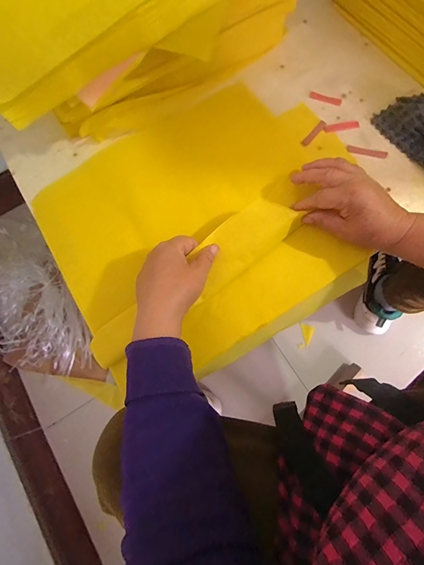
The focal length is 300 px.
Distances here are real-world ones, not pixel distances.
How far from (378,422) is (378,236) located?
191 millimetres

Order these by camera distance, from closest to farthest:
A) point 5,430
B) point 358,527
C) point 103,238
1. point 358,527
2. point 103,238
3. point 5,430

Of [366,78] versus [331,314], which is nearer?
[366,78]

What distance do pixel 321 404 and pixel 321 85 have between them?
452mm

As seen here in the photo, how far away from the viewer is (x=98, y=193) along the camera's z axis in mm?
406

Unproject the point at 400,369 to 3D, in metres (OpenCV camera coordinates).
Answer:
(0.448, 0.205, 0.715)

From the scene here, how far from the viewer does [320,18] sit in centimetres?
49.4

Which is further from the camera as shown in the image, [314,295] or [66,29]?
[314,295]

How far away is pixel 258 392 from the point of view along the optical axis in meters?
0.74

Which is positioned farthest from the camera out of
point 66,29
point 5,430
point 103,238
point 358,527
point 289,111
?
point 5,430

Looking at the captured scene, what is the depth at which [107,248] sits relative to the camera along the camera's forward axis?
401 mm

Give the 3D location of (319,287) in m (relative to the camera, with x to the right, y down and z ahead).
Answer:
(0.134, 0.007, 0.376)

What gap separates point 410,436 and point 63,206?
44.4cm

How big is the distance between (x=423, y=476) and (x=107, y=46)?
0.44 meters

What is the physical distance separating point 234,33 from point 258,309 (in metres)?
0.39

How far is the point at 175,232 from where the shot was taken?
40.3 cm

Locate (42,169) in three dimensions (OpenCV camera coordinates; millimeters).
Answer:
(-253, -169, 450)

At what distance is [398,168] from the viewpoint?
412mm

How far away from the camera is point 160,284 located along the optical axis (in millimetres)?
299

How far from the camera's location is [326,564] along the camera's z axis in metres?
0.18

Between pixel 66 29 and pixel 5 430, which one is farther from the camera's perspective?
pixel 5 430

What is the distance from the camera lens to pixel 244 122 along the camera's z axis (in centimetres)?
44.0

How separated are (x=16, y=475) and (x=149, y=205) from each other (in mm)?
619
